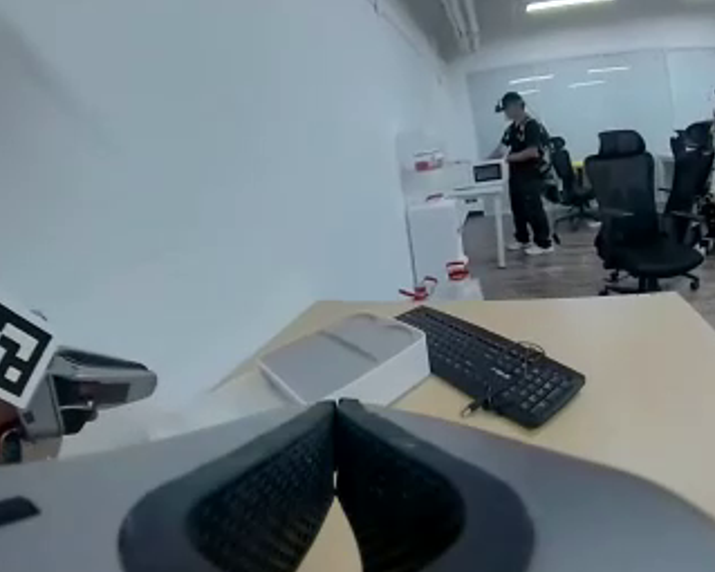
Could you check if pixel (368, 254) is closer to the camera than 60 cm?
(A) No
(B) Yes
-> (A)
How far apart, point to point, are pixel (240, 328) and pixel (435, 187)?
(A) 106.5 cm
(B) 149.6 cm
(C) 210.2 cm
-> (B)
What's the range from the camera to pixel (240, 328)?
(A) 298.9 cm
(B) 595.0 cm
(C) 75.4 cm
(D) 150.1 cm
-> (C)
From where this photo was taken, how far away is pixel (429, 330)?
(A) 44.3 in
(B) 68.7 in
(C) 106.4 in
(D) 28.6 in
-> (D)
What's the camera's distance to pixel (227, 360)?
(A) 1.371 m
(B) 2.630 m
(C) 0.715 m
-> (C)
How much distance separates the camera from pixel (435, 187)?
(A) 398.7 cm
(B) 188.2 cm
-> (B)
